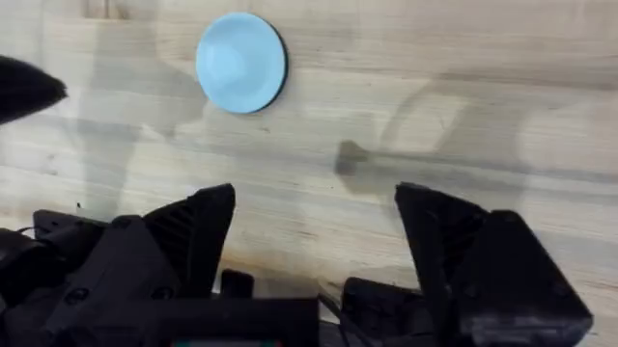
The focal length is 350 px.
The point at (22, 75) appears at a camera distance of 25.9 cm.
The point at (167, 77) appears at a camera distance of 45.4 cm.
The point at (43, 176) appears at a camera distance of 54.5 cm.
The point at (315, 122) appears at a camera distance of 41.1 cm.
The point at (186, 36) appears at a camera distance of 43.6 cm.
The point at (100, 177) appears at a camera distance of 51.5 cm.
